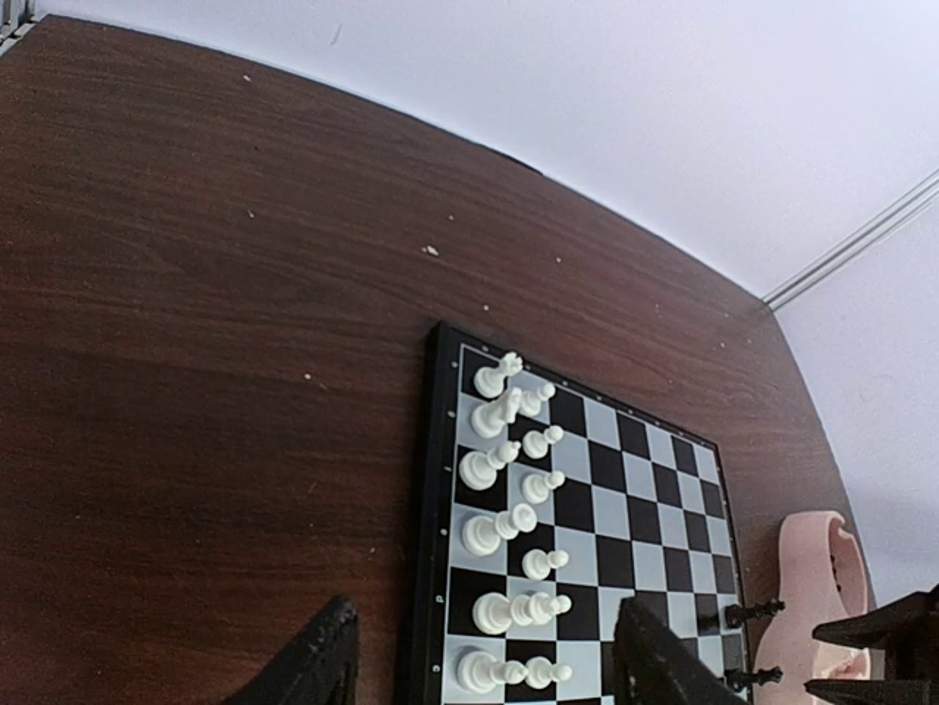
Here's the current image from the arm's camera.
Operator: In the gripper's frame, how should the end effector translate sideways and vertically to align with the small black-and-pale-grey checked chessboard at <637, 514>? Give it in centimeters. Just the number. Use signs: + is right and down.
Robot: +9.8, +12.4
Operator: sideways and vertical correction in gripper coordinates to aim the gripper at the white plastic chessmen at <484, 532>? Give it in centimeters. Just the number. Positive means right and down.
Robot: -0.1, +7.8
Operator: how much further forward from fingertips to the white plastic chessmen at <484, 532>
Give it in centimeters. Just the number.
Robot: 11.1
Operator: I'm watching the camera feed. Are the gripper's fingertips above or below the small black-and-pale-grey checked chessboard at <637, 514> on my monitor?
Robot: below
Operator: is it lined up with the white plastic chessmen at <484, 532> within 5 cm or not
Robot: no
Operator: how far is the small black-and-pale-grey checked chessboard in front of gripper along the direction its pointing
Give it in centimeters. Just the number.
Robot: 17.3
